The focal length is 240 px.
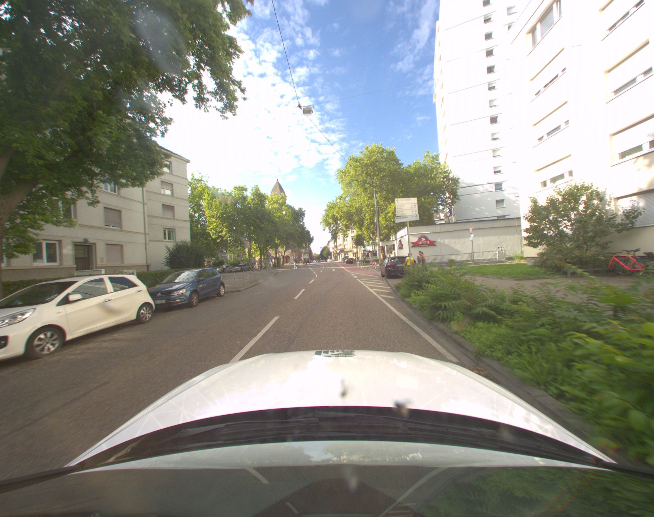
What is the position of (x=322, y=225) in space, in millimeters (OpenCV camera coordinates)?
(-1688, -5889, 46276)

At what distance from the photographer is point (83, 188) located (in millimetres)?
9266

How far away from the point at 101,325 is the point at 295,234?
55424 millimetres

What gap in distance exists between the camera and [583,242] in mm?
10583

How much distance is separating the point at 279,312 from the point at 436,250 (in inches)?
905

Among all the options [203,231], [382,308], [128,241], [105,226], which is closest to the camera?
[382,308]

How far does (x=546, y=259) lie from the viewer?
11.0 metres

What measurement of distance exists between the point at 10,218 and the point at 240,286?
30.0ft

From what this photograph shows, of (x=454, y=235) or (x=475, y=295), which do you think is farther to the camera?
(x=454, y=235)

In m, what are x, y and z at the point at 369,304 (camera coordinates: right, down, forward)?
(1.24, 1.51, 7.97)

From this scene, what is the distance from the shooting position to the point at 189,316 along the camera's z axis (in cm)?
733

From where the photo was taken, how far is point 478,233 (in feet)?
86.1

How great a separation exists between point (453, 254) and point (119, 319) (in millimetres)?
27534

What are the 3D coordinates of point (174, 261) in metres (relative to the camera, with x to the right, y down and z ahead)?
(-15.70, 0.48, 24.40)

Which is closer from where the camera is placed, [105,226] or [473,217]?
[105,226]

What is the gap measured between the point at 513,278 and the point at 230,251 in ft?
201

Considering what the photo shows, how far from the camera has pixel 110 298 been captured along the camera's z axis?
19.6 ft

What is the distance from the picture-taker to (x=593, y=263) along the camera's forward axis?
10.4m

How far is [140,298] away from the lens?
6.87 metres

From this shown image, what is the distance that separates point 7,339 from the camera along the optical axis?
418 centimetres

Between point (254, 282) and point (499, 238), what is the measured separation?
2518cm

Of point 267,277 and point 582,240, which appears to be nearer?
point 582,240

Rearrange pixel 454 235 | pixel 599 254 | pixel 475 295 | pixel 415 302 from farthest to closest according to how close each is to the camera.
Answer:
pixel 454 235, pixel 599 254, pixel 415 302, pixel 475 295
